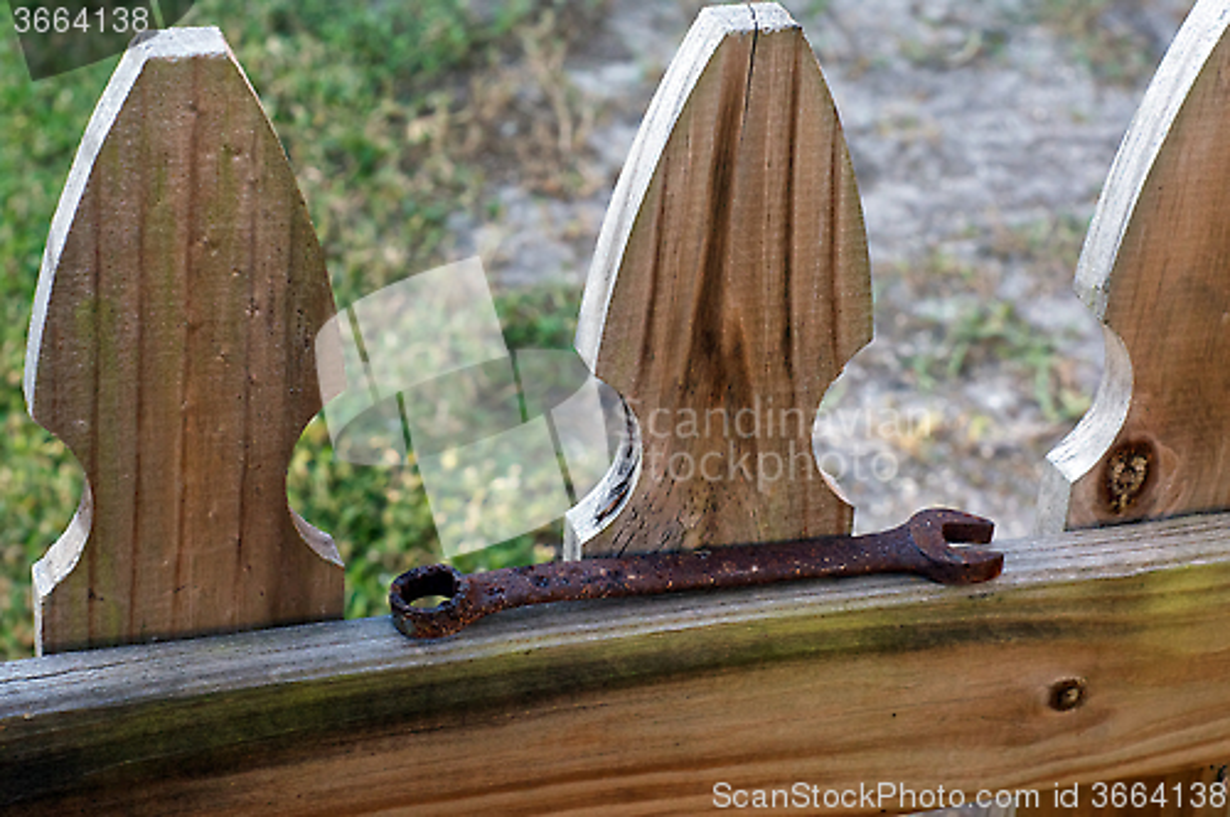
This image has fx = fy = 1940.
point (161, 409) distance from the rusty wrench seen at (694, 569) - 6 inches
estimated depth of the rusty wrench seen at (694, 569) - 21 inches
point (129, 111) distance to camera - 18 inches
lens-to-point (200, 473) distance - 20 inches
est. distance point (798, 158) to point (200, 473) - 7 inches
estimated depth of point (798, 158) - 20 inches
